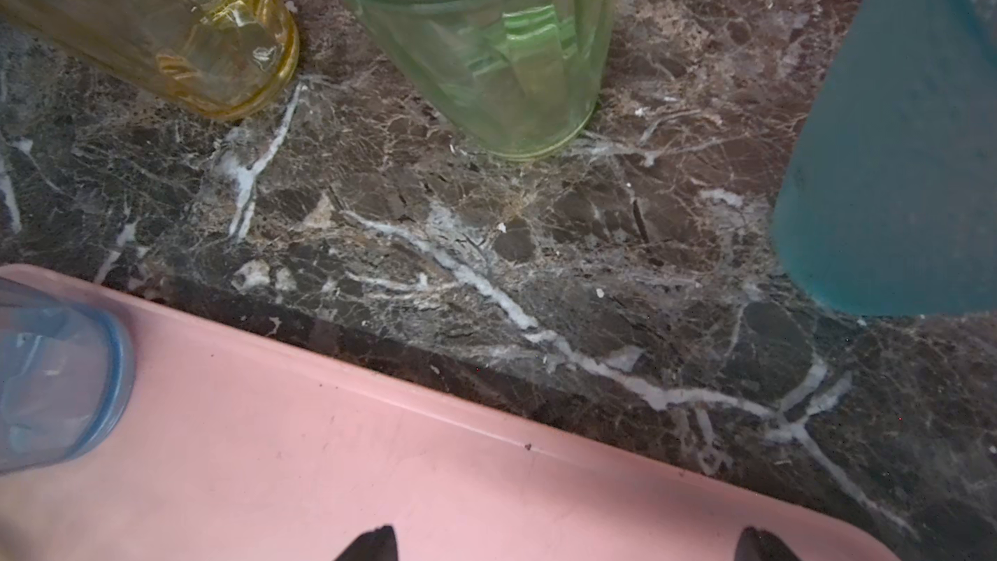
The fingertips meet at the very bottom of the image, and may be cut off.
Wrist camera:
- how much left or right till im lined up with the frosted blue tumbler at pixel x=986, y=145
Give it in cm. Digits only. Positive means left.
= -6.2
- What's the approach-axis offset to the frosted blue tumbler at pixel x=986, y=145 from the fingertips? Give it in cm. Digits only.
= 0.7
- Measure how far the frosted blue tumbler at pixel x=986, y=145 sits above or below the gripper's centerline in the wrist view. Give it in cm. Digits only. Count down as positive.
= -7.4
